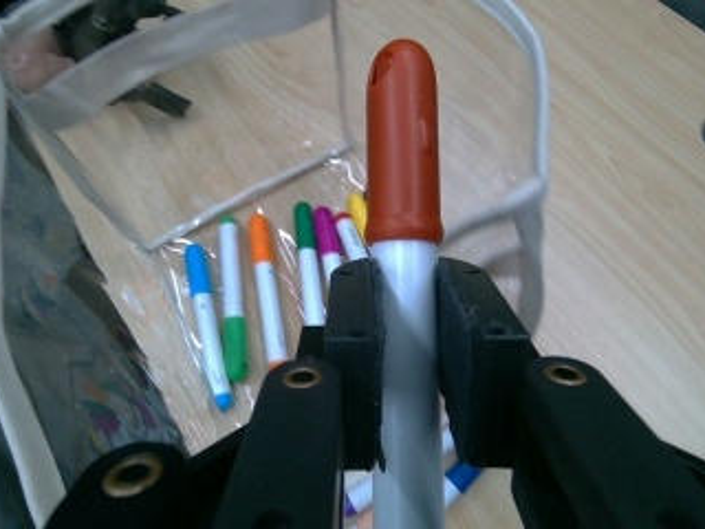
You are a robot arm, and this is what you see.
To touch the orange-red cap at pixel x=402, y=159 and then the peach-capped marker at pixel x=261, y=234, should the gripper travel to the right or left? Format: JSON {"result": "left"}
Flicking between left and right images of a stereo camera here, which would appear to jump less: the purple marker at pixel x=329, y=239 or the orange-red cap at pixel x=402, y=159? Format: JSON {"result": "the purple marker"}
